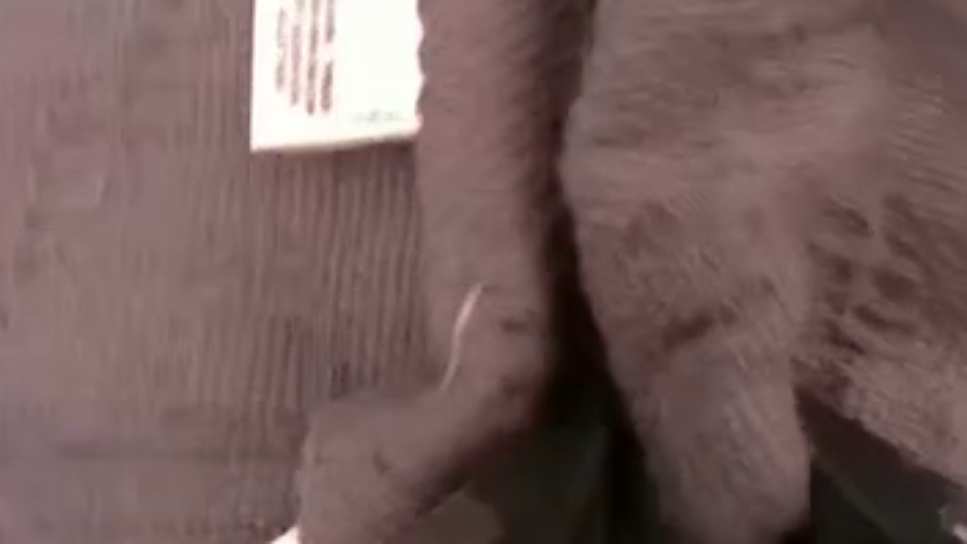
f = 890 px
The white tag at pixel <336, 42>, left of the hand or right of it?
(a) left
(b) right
a
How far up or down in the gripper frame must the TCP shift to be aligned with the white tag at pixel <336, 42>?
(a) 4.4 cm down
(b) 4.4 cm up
b
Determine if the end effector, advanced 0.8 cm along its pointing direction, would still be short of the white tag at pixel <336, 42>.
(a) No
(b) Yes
b
